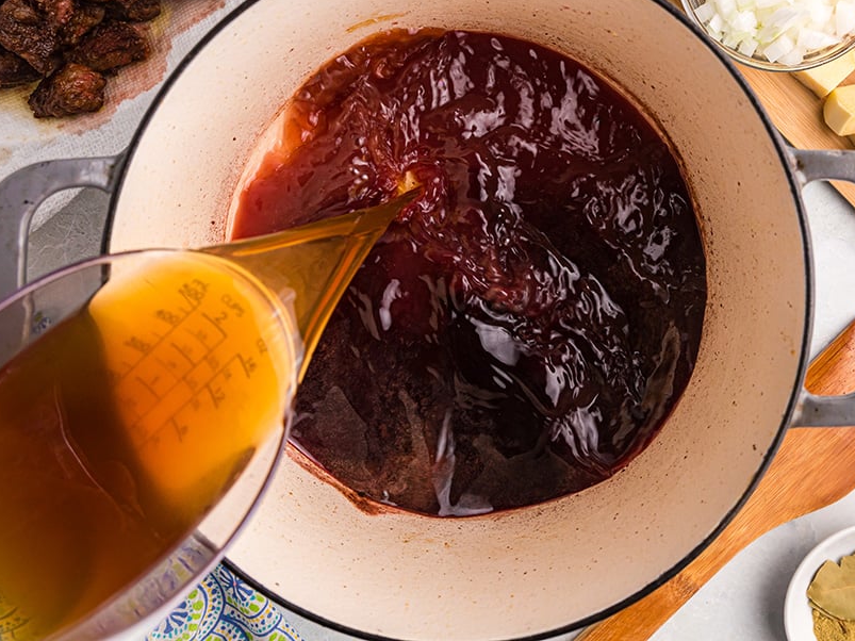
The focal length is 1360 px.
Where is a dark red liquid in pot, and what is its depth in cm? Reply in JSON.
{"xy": [488, 274], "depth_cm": 51.6}
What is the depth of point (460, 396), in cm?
51.7
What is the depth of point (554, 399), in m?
0.517
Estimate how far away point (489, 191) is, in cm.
52.1
